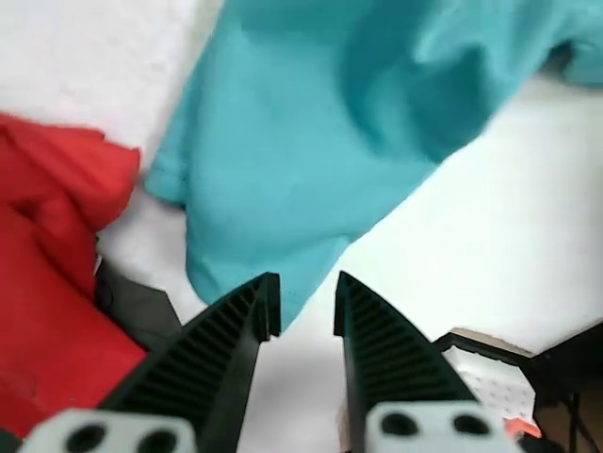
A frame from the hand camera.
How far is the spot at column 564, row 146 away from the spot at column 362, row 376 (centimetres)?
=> ~16.5 centimetres.
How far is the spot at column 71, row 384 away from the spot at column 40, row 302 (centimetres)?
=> ~3.8 centimetres.
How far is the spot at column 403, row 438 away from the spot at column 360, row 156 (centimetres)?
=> ~14.0 centimetres.
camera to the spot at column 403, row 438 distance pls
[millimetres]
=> ~72 millimetres.
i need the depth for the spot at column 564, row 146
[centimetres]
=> ~19.4 centimetres.
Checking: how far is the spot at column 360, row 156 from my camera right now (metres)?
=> ~0.194 metres.
